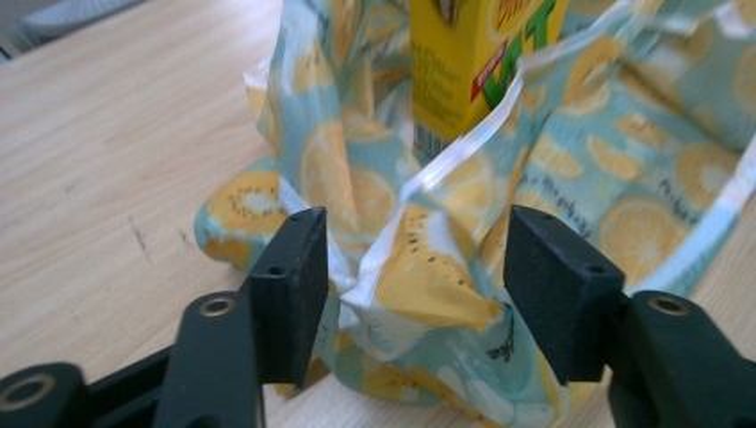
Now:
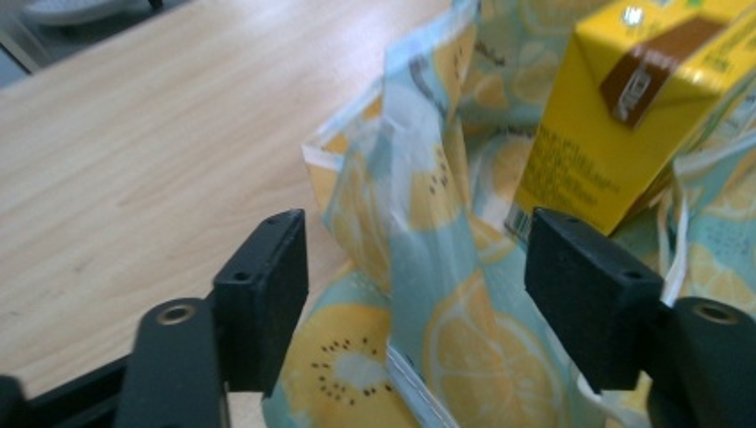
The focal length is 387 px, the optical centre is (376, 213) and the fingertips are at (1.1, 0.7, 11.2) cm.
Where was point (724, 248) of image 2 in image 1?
[563, 136]
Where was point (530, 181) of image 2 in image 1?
[416, 92]
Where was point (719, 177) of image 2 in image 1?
[559, 79]
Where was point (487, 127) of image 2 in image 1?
[403, 70]
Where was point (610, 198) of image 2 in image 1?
[459, 89]
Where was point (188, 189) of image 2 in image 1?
[161, 130]
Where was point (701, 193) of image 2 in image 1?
[547, 92]
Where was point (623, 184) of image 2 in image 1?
[461, 73]
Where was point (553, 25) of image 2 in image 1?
out of view
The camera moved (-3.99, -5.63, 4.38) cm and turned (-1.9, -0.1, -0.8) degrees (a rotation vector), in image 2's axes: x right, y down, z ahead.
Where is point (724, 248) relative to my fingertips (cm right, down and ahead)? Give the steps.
In image 1: (563, 136)
Lens distortion: small
Without the rotation = (563, 136) rotated by (1.9, 0.1, 0.8) degrees = (566, 125)
Shift in x = 566 − 724 = -158 px
Pixels from centre = 566 − 376 = 190 px
Depth = (focal length × move right − pixels from centre × move ahead) / shift = (387 × (-3.99) − 190 × 4.38) / (-158) = (-1544.13 − 832.2) / (-158) = -2376.33 / (-158) = 15.0 cm
Right of the camera ≈ 13.7 cm
Down from the camera ≈ 1.4 cm
Offset = (right, down, depth) − fingertips = (13.7, 1.4, 15.0) − (1.1, 0.7, 11.2) = (12.6, 0.7, 3.8) cm
Would closing now pinch that exact spot? no
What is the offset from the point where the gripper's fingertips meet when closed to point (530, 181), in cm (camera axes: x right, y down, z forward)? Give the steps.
In image 1: (416, 92)
Lens distortion: small
Without the rotation = (416, 92) rotated by (1.9, 0.1, 0.8) degrees = (419, 78)
Shift in x = 419 − 530 = -111 px
Pixels from centre = 419 − 376 = 43 px
Depth = (focal length × move right − pixels from centre × move ahead) / shift = (387 × (-3.99) − 43 × 4.38) / (-111) = (-1544.13 − 188.34) / (-111) = -1732.47 / (-111) = 15.6 cm
Right of the camera = (x − centre x) × depth / focal length = (530 − 376) × 15.6 / 387 = 6.2 cm
Down from the camera = (y − centre y) × depth / focal length = (181 − 213) × 15.6 / 387 = -1.3 cm
Offset = (right, down, depth) − fingertips = (6.2, -1.3, 15.6) − (1.1, 0.7, 11.2) = (5.1, -2.0, 4.4) cm
Would closing now pinch that exact spot? no
